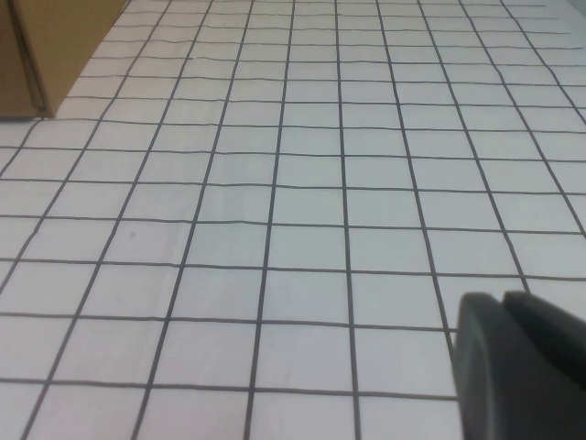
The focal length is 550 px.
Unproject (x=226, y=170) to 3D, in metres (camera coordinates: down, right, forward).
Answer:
(-0.039, -0.041, 0.386)

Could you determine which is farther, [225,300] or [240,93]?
[240,93]

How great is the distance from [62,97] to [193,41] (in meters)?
0.154

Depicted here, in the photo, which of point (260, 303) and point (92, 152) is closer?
point (260, 303)

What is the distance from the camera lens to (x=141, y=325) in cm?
28.5

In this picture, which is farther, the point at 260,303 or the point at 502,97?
the point at 502,97

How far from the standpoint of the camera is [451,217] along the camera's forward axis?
0.346 meters

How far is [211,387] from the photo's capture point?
25.7 cm

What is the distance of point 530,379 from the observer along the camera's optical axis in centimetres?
7.7

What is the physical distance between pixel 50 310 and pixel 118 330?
4.1cm

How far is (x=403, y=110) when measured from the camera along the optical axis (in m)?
0.446

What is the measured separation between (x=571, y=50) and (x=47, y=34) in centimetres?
46.4

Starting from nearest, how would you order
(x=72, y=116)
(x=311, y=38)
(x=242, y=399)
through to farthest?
1. (x=242, y=399)
2. (x=72, y=116)
3. (x=311, y=38)

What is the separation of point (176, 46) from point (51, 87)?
0.150 meters

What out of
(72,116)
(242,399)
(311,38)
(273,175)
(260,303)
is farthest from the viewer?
(311,38)

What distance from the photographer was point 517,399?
0.234 ft

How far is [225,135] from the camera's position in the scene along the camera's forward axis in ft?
1.379

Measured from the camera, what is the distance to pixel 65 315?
291mm

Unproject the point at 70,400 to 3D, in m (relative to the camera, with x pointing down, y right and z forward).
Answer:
(0.079, -0.097, 0.253)

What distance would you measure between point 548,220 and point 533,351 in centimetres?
28.7

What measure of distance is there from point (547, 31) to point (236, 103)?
336 millimetres

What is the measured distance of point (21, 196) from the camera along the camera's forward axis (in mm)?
366

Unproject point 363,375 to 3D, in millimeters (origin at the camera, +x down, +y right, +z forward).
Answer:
(70, 37, 261)
